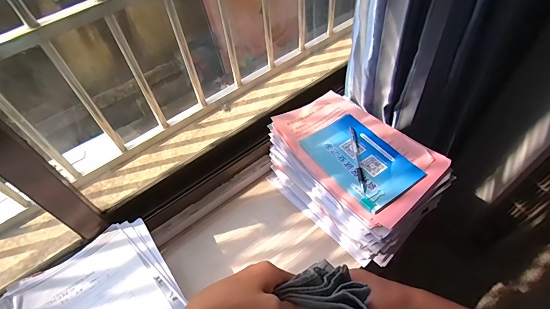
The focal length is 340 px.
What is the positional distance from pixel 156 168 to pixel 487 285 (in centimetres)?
172.7

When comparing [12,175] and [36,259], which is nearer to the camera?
[12,175]

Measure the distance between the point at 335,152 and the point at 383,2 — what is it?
0.958 feet

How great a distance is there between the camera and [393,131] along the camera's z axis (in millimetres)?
746

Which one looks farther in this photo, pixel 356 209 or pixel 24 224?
pixel 24 224

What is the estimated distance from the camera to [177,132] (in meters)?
0.898

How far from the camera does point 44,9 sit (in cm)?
217.8

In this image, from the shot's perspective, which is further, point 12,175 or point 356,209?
point 356,209

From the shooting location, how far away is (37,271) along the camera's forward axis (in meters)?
0.592

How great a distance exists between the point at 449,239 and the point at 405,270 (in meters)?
0.280

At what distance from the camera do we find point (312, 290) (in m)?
0.385

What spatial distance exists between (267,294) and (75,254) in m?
0.446

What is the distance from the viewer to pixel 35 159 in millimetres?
488

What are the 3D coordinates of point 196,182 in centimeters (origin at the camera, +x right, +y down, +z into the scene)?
(-17.3, 6.3, 75.5)

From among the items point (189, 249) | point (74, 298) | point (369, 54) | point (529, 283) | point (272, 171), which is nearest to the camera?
point (74, 298)

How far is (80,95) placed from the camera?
0.680m

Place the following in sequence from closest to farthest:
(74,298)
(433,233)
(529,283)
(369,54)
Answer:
1. (74,298)
2. (369,54)
3. (529,283)
4. (433,233)

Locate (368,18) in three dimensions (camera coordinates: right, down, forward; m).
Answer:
(0.167, -0.243, 0.606)

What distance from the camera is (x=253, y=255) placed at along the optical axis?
2.323 ft

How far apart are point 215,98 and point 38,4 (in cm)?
196.3

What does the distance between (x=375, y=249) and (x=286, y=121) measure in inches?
12.47

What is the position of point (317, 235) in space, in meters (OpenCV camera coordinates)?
(0.090, 0.174, 0.732)

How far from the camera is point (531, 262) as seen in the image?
1594 millimetres
